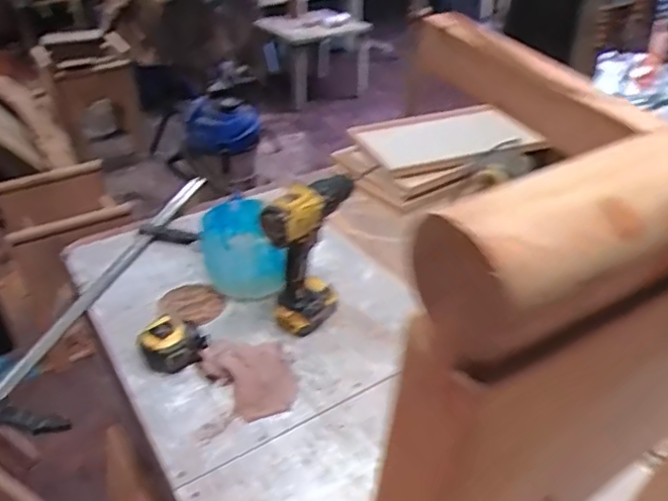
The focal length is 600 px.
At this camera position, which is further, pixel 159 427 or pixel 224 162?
pixel 224 162

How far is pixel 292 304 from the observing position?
0.915m

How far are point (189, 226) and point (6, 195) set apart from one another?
1.565 meters

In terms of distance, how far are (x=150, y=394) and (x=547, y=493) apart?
70.0 centimetres

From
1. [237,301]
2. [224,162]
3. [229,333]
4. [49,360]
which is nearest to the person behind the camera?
[229,333]

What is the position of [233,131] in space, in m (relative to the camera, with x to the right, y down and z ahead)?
(-0.437, -0.517, 2.596)

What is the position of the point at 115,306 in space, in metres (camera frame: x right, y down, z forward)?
(-0.376, 0.097, 1.015)

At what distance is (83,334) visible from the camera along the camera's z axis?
2368 mm

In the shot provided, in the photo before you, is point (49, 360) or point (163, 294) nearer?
point (163, 294)

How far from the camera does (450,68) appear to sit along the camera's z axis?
65.9cm

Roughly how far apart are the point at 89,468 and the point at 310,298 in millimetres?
1306

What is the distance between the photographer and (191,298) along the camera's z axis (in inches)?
40.59

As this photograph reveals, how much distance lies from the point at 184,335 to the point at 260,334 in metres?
0.118

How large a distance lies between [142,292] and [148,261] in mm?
101

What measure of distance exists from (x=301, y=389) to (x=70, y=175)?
1917 millimetres

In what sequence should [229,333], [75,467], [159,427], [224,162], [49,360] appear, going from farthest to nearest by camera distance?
[224,162] → [49,360] → [75,467] → [229,333] → [159,427]

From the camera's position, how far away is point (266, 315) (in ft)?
3.178

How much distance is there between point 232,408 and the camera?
813 millimetres

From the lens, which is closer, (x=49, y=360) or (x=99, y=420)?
(x=99, y=420)

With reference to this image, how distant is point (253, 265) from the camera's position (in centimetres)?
100.7

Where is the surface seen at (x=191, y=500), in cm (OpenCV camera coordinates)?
(-17.0, 29.7, 70.6)

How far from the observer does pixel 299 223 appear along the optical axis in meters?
0.817

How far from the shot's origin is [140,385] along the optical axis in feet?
2.888
